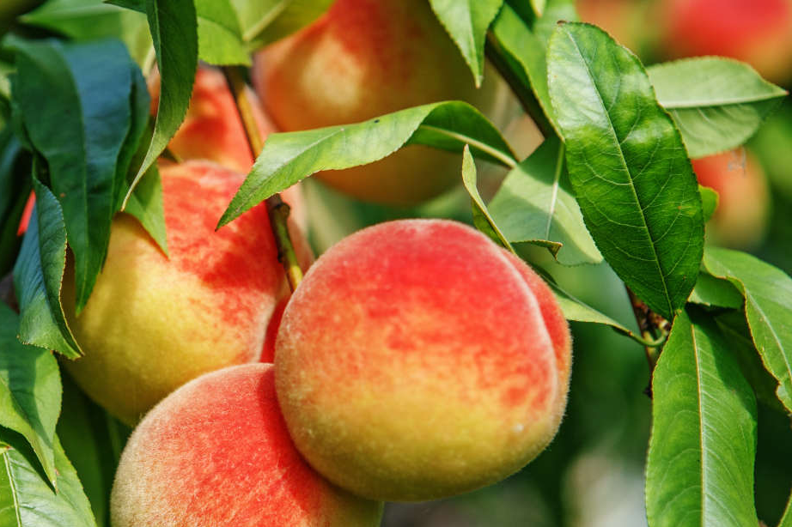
Prompt: Depth-wise, which is further back, the peach near (421,362) or the fruit stalk near (274,200)? Tell me briefly.
Response: The fruit stalk, it's more distant.

Prompt: How far is the surface at (368,323) from me, looking through this camera? Roughly is fine. Tell me briefly.
Response: 344 millimetres.

Prompt: Let me check the distance from the fruit stalk near (274,200) to the peach near (421,362). Roughly is fine. Tell me briefly.
Response: Roughly 90 millimetres.

